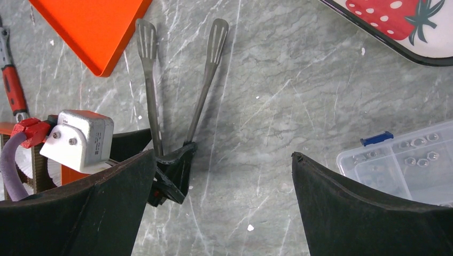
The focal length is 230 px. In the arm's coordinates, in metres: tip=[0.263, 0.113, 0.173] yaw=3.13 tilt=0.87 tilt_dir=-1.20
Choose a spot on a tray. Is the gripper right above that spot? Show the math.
Tray: pixel (406, 21)
Going straight down, the gripper lands at: (278, 132)
Error right in the image ≈ 0.130 m
Error up in the image ≈ 0.120 m
Image right, in the arm's axes = (cos(yaw), sin(yaw)) = (cos(3.13), sin(3.13)) = (-1.000, 0.012)
Image up, in the arm's axes = (-sin(yaw), cos(yaw)) = (-0.012, -1.000)
Move = error right × image right + error up × image up = 0.130 × (-1.000, 0.012) + 0.120 × (-0.012, -1.000) = (-0.131, -0.118) m
New position = tip + move = (0.263, 0.113) + (-0.131, -0.118) = (0.132, -0.005) m
Length of the move = √((-0.131)² + (-0.118)²) = 0.176 m
Lined up (within 0.02 m)? 0.176 ≥ 0.02, so no
